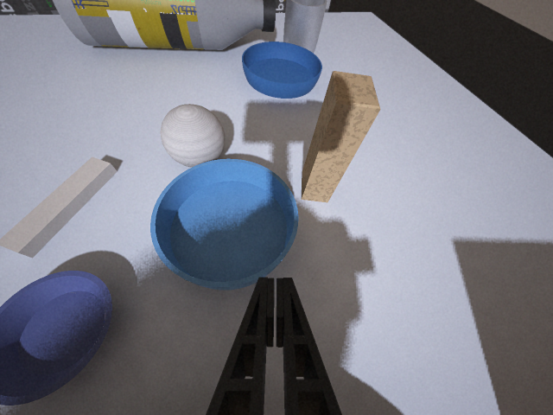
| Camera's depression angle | 59° |
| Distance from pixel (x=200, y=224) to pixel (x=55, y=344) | 9 cm |
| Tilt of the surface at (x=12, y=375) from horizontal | 59° |
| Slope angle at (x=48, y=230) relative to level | 89° |
